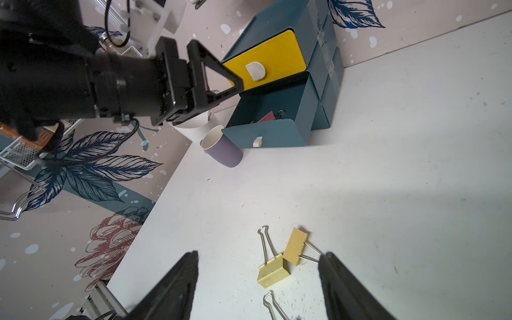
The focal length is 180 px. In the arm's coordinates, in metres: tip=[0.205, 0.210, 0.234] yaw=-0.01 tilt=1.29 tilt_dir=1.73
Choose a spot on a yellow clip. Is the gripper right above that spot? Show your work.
Yellow clip: pixel (274, 271)
Going straight down, the gripper lands at: (346, 314)
Gap right in the picture ≈ -0.088 m
Gap up in the picture ≈ 0.052 m
Picture right, in the arm's axes = (cos(yaw), sin(yaw)) = (cos(-0.01), sin(-0.01)) = (1.000, -0.010)
Picture up, in the arm's axes = (-sin(yaw), cos(yaw)) = (0.010, 1.000)
Move = gap right × picture right + gap up × picture up = -0.088 × (1.000, -0.010) + 0.052 × (0.010, 1.000) = (-0.087, 0.053) m
Target = tip + move = (0.205, 0.210) + (-0.087, 0.053) = (0.118, 0.263) m
Distance to move = √((-0.087)² + 0.053²) = 0.102 m
Lined up (within 0.02 m)? 0.102 ≥ 0.02, so no
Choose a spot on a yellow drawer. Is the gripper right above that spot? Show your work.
Yellow drawer: pixel (278, 54)
Going straight down, the gripper lands at: (346, 314)
Gap right in the picture ≈ 0.030 m (measured parallel to the ground, though from here the point appears left of the landing spot)
Gap up in the picture ≈ 0.318 m
Picture right, in the arm's axes = (cos(yaw), sin(yaw)) = (cos(-0.01), sin(-0.01)) = (1.000, -0.010)
Picture up, in the arm's axes = (-sin(yaw), cos(yaw)) = (0.010, 1.000)
Move = gap right × picture right + gap up × picture up = 0.030 × (1.000, -0.010) + 0.318 × (0.010, 1.000) = (0.033, 0.318) m
Target = tip + move = (0.205, 0.210) + (0.033, 0.318) = (0.238, 0.528) m
Distance to move = √(0.033² + 0.318²) = 0.320 m
Lined up (within 0.02 m)? 0.320 ≥ 0.02, so no
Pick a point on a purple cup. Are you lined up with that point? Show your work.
Purple cup: pixel (217, 146)
Going straight down, the gripper lands at: (346, 314)
Gap right in the picture ≈ -0.196 m
Gap up in the picture ≈ 0.322 m
Picture right, in the arm's axes = (cos(yaw), sin(yaw)) = (cos(-0.01), sin(-0.01)) = (1.000, -0.010)
Picture up, in the arm's axes = (-sin(yaw), cos(yaw)) = (0.010, 1.000)
Move = gap right × picture right + gap up × picture up = -0.196 × (1.000, -0.010) + 0.322 × (0.010, 1.000) = (-0.193, 0.324) m
Target = tip + move = (0.205, 0.210) + (-0.193, 0.324) = (0.012, 0.534) m
Distance to move = √((-0.193)² + 0.324²) = 0.377 m
Lined up (within 0.02 m)? 0.377 ≥ 0.02, so no
